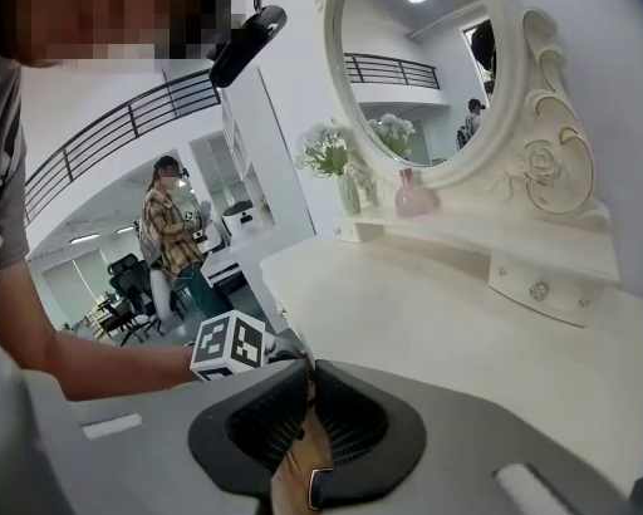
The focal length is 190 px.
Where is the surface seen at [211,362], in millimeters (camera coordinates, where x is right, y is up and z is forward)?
(-114, -110, 165)

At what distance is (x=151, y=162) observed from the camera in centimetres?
246.9

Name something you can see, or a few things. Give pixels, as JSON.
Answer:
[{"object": "pink bottle", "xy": [416, 196]}, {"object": "white vanity", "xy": [438, 315]}, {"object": "ornate oval mirror", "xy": [421, 58]}, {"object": "plaid shirt", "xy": [171, 245]}]

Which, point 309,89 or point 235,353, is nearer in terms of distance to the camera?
point 235,353

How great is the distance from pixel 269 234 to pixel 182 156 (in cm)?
290.9

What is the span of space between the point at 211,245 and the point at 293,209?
1.803 m

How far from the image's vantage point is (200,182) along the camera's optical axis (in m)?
2.845

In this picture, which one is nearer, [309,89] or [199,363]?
[199,363]

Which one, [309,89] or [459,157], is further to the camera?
[309,89]

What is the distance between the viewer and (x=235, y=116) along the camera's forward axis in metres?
1.016

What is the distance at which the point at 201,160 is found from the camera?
3.055 m

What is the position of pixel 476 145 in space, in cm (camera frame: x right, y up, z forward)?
(28.3, 20.4, 26.1)

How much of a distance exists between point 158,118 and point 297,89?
3727mm

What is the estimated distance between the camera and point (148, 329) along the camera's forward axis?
2.246 m

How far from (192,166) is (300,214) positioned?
281.5cm

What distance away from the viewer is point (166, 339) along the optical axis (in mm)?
1931

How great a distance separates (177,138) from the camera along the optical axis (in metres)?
2.504

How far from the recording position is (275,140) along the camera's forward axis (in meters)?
1.153
